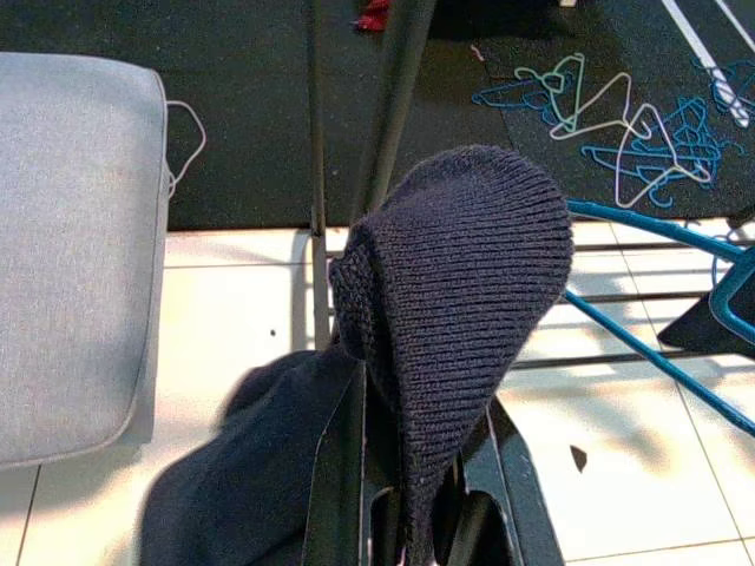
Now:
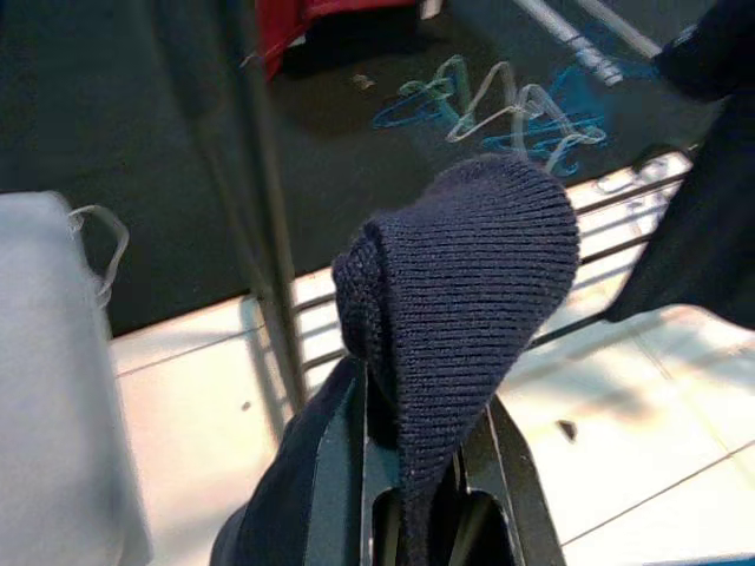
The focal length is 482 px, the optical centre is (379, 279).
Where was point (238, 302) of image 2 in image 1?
[293, 233]
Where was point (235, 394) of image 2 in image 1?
[268, 318]
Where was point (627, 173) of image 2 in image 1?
[723, 224]
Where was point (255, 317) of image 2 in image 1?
[305, 252]
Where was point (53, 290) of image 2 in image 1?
[133, 161]
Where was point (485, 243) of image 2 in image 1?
on the gripper
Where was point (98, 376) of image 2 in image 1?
[151, 254]
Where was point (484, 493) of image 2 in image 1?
on the gripper
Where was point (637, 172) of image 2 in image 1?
[735, 227]
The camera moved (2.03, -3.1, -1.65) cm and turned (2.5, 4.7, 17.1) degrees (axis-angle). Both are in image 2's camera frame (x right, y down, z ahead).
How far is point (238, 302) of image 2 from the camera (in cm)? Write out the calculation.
In image 1: (293, 233)
Lens distortion: small
With the camera's turn undone = (293, 233) rotated by (-2.5, -4.7, -17.1) degrees = (245, 287)
Shift in y = 287 - 302 = -15 px
Pixels from centre = 287 - 279 = 8 px
Depth = (focal length · move down - pixels from centre · move ahead) / shift = (482 · (-3.1) - 8 · (-1.65)) / (-15) = (-1494.2 - (-13.2)) / (-15) = -1481 / (-15) = 98.7 cm
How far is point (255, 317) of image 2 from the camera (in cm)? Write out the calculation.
In image 1: (305, 252)
Lens distortion: small
With the camera's turn undone = (305, 252) rotated by (-2.5, -4.7, -17.1) degrees = (263, 302)
Shift in y = 302 - 317 = -15 px
Pixels from centre = 302 - 279 = 23 px
Depth = (focal length · move down - pixels from centre · move ahead) / shift = (482 · (-3.1) - 23 · (-1.65)) / (-15) = (-1494.2 - (-37.95)) / (-15) = -1456.25 / (-15) = 97.1 cm
